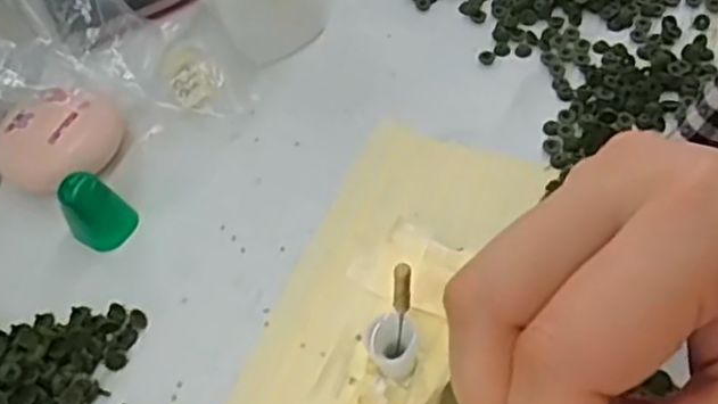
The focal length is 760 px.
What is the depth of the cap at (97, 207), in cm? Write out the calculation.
Edges: (60, 183), (126, 241)
Real size ≈ 3.3 cm
Size in pixels = √((126 - 60)² + (241 - 183)²) = 88 px
Depth = focal length · real size / size in pixels = 760 · 3.3 / 88 = 28.5 cm
